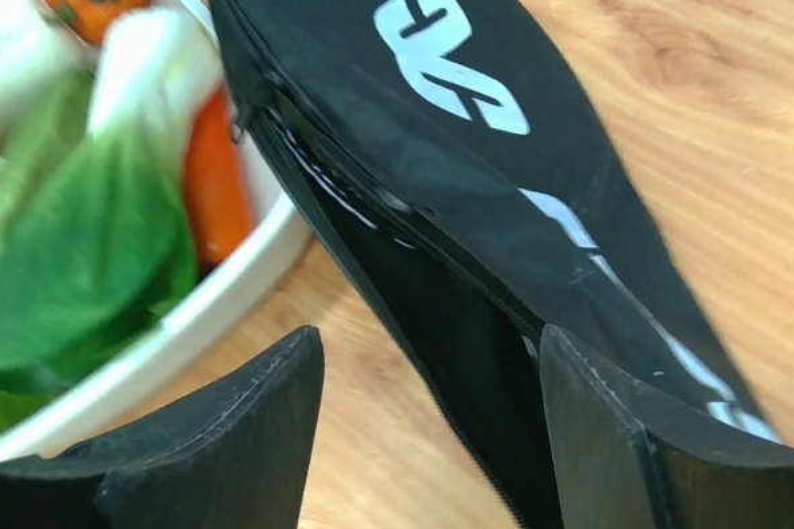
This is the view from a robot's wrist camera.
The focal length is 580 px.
- how much to nudge the hand left or right for the bag seen at 465,251
- 17 millimetres to the right
- Where along the depth axis is the bag seen at 465,251, counting from the camera?
- Approximately 210 millimetres
- What distance lies between the zip seen at 272,78 and the tips of the gripper?
- Approximately 141 millimetres
